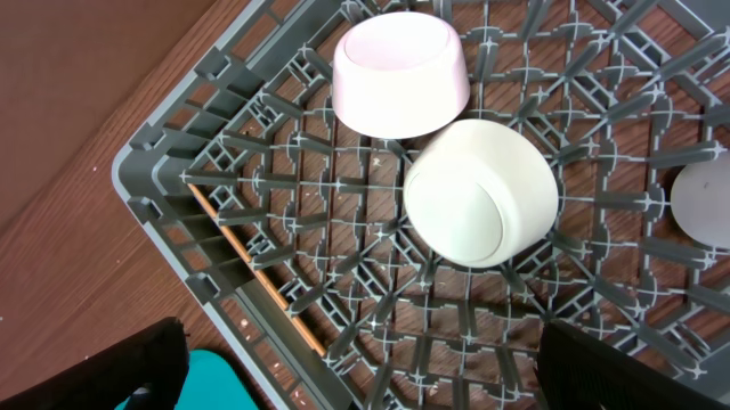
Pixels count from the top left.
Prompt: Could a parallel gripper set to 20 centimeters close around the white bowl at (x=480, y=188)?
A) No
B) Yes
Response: B

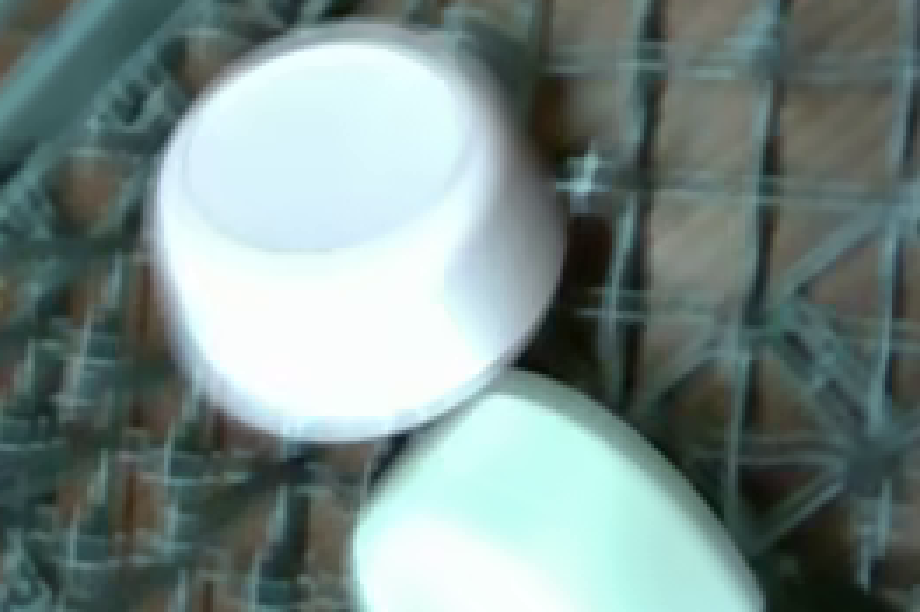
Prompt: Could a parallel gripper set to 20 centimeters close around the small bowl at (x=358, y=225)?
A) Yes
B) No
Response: A

